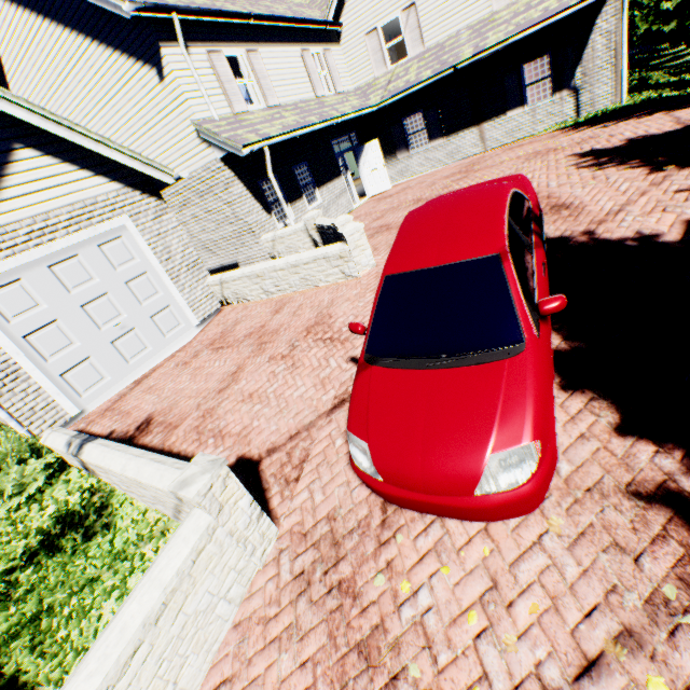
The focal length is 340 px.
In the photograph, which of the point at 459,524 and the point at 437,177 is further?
the point at 437,177

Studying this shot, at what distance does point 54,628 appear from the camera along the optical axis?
14.0 feet

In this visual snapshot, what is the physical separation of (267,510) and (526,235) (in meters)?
4.48

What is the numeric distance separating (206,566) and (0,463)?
16.0 feet

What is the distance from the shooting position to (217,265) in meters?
12.9

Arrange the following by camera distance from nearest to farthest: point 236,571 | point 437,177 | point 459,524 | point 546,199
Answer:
point 459,524, point 236,571, point 546,199, point 437,177

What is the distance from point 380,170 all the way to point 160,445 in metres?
15.4

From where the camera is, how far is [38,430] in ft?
21.5

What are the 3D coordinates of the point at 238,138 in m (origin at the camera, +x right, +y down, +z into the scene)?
(-2.91, -5.66, 9.45)

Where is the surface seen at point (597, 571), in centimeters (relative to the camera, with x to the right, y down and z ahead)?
(189, 169, 257)

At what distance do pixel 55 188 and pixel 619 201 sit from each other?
410 inches

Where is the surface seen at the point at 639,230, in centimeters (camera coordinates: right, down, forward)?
(425, -165, 497)

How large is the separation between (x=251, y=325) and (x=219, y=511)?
526cm

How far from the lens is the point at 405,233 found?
4.36 meters

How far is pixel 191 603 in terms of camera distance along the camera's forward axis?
3.17 metres

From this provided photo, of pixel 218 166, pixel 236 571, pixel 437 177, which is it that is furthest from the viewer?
pixel 437 177

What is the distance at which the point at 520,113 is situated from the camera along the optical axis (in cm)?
1415

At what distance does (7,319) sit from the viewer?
6.29 m

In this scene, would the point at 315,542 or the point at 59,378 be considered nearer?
the point at 315,542

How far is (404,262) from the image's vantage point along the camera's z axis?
12.9 feet

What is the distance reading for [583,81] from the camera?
12797 mm

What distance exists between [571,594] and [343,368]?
371cm

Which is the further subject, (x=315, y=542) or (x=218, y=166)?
(x=218, y=166)
